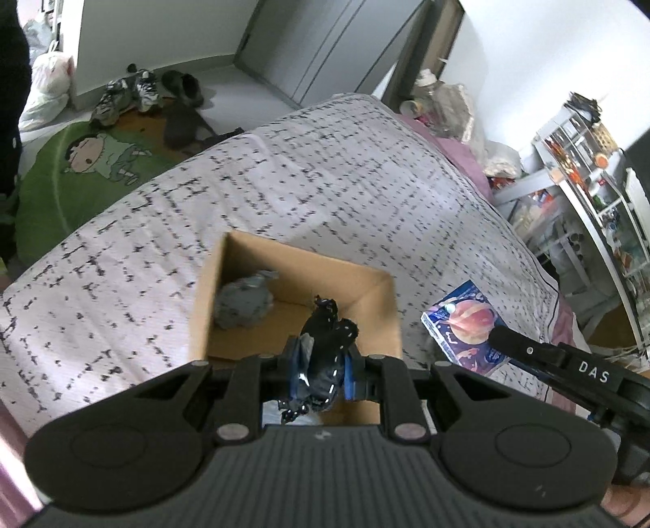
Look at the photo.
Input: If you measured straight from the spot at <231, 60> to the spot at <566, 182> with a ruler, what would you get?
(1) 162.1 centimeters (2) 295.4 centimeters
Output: 1
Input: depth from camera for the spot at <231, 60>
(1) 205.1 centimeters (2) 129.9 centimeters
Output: 2
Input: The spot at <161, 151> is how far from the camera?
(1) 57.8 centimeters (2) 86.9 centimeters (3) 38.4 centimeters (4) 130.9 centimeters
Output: 2
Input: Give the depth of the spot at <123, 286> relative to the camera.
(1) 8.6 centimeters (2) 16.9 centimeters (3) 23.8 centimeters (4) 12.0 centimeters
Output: 3
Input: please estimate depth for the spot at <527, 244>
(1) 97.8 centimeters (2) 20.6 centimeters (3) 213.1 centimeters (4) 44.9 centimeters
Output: 1
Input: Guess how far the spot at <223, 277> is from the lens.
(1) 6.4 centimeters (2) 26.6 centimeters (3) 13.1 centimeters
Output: 2
